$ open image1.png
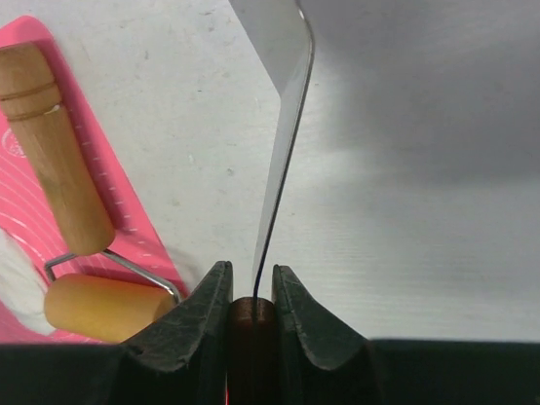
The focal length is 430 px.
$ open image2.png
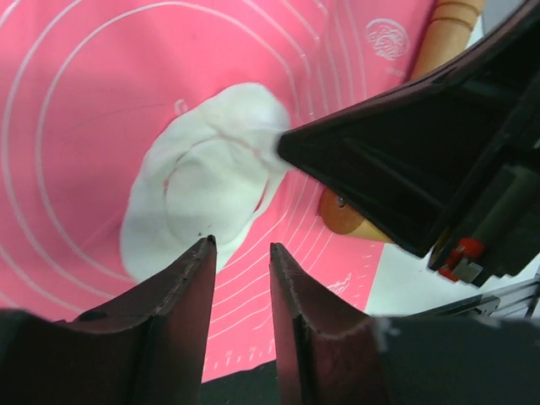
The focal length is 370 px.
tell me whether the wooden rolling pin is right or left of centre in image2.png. Right.
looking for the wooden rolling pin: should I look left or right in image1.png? Left.
